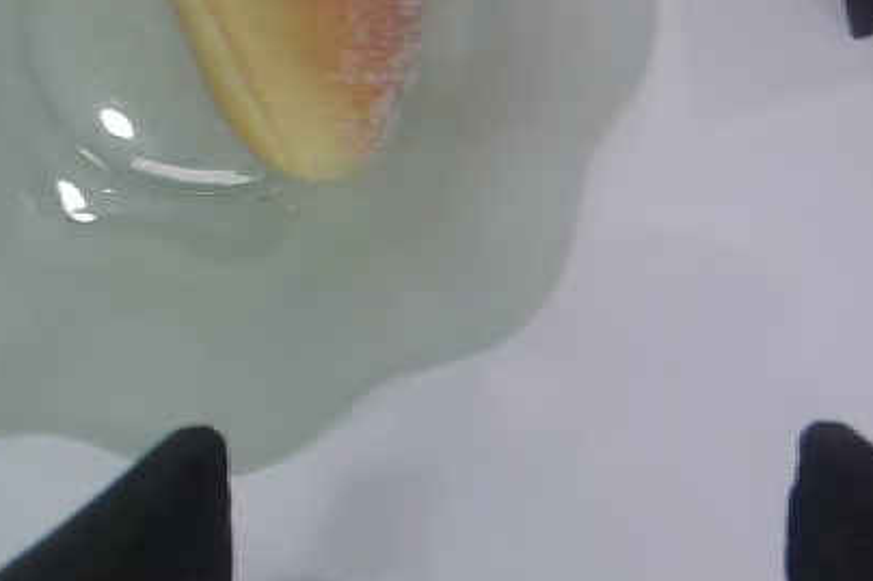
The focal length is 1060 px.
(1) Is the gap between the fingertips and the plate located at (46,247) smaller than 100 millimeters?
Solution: No.
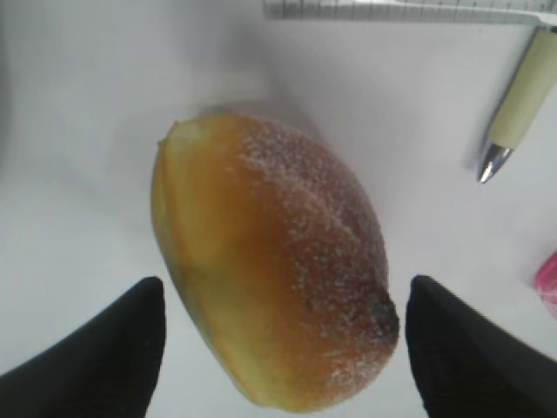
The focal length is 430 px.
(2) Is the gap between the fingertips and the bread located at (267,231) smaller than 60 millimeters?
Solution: Yes.
